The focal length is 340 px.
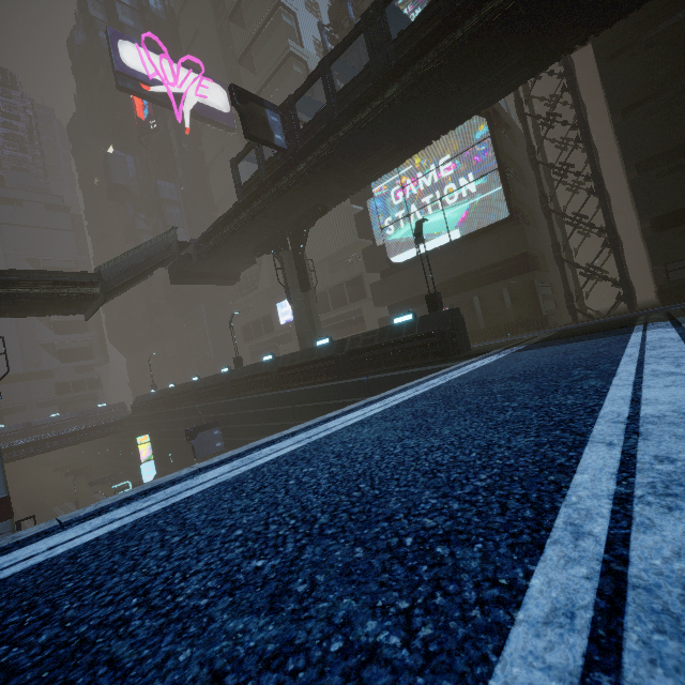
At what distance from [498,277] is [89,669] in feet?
83.1

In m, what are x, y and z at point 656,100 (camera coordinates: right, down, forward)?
(15.79, -12.19, 17.22)

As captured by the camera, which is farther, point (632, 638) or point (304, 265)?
point (304, 265)

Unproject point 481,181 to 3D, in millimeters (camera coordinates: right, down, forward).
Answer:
(8751, -10171, 21625)

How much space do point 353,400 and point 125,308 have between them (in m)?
72.8

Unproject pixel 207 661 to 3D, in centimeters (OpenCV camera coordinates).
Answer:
(-45, 105, 113)

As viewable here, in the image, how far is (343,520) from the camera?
191 centimetres

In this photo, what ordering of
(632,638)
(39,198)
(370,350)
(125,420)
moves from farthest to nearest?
(39,198) → (125,420) → (370,350) → (632,638)

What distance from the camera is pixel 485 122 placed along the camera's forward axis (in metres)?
21.1

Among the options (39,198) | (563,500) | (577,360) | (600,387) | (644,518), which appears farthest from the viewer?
(39,198)

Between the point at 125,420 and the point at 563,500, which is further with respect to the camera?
the point at 125,420

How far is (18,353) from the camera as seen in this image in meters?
66.6

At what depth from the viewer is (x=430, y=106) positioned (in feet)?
50.4

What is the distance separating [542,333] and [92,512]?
1835 cm

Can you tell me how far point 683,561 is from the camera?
110cm

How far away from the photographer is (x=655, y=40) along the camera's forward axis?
1608 cm

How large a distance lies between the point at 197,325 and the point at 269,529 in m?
62.2

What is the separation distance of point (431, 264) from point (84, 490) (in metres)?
73.1

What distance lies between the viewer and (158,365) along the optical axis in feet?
238

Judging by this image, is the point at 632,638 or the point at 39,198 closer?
the point at 632,638

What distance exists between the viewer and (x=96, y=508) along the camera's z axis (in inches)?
126

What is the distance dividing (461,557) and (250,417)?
23.2 metres

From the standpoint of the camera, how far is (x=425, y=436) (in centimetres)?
323
